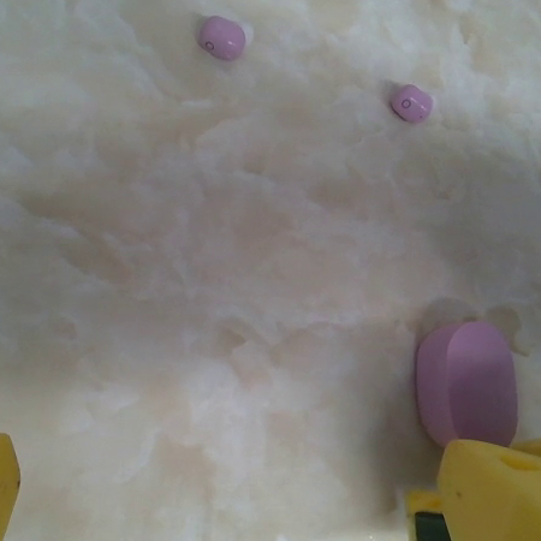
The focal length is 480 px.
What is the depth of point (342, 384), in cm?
21.4
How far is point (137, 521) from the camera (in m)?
0.176
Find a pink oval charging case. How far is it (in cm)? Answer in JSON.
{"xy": [464, 369], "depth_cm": 20.9}
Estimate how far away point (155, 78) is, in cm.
21.2
